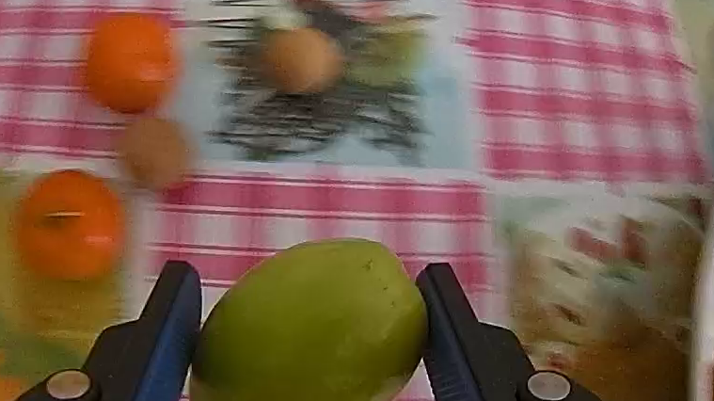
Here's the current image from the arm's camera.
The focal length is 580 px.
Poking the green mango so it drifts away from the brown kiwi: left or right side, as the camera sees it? left
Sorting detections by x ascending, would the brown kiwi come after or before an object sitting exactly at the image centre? before
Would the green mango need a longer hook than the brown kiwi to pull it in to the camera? no
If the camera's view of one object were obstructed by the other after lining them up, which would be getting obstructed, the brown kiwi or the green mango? the brown kiwi
